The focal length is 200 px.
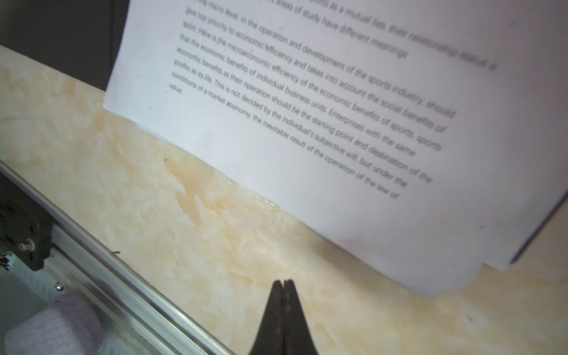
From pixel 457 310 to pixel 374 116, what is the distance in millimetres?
104

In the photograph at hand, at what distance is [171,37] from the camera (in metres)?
0.117

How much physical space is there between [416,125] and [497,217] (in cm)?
5.3

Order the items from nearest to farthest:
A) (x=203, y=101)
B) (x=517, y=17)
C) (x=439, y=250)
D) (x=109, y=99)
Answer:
(x=517, y=17), (x=439, y=250), (x=203, y=101), (x=109, y=99)

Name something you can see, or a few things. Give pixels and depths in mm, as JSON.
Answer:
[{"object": "table", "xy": [215, 230], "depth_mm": 141}]

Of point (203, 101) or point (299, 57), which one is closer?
point (299, 57)

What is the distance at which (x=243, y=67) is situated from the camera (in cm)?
10.8

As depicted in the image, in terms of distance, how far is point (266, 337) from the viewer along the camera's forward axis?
0.062 metres

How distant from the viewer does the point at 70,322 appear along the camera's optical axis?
0.167 m

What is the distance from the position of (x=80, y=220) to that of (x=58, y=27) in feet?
0.491

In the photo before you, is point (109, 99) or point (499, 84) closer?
point (499, 84)

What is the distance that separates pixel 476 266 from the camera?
0.314 ft

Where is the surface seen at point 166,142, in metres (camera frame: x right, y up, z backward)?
(-0.080, 0.023, -0.137)

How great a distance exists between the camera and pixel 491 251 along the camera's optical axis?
9.3 cm

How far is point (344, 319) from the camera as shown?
0.409ft

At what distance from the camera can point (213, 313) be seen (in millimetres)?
160

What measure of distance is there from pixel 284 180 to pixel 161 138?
0.092 meters

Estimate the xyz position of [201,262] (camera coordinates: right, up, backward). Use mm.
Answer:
(-63, -61, -152)
